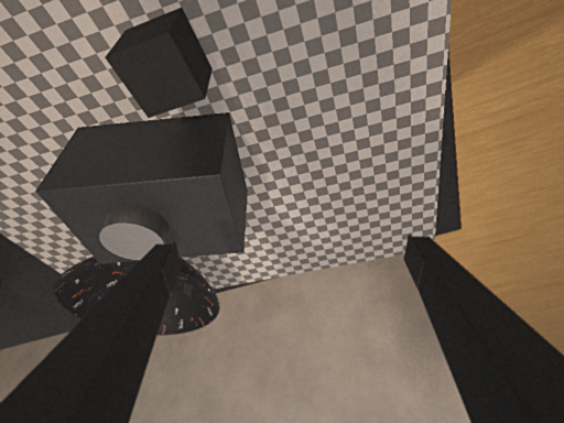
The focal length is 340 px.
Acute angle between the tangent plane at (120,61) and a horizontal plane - 0 degrees
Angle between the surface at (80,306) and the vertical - 33 degrees
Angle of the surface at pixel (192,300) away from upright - 44 degrees
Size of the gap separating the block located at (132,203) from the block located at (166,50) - 19 millimeters
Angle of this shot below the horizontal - 42 degrees
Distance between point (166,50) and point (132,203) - 76 millimeters
